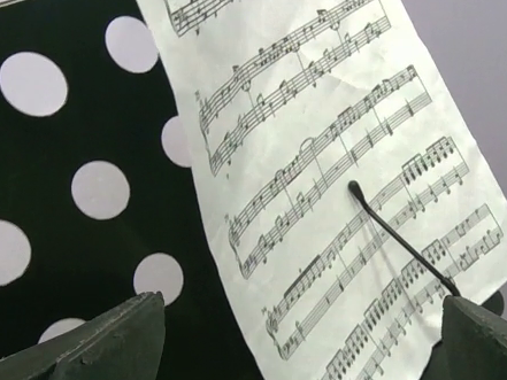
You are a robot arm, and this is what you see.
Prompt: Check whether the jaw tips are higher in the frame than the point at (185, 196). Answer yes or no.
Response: No.

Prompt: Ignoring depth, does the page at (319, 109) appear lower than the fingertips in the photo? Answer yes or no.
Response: No.

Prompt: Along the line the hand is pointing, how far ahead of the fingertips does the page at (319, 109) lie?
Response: Roughly 13.8 centimeters.

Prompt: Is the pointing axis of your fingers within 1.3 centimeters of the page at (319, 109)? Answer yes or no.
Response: No

